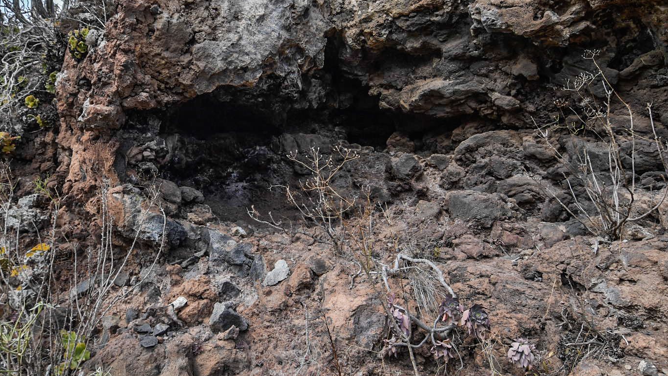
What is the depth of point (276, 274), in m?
3.627
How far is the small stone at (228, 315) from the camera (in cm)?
325.6
